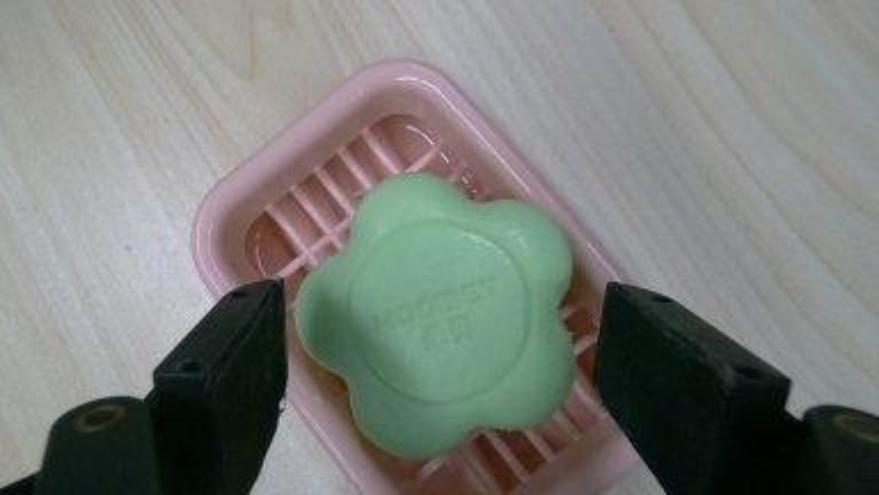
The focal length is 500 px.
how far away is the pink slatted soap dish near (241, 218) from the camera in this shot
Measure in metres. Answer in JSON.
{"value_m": 0.134}

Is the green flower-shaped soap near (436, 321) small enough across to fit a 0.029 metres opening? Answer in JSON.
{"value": false}

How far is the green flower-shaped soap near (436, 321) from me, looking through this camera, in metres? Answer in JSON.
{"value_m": 0.105}

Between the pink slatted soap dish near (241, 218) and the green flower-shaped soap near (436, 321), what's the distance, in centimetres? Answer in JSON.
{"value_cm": 6.3}

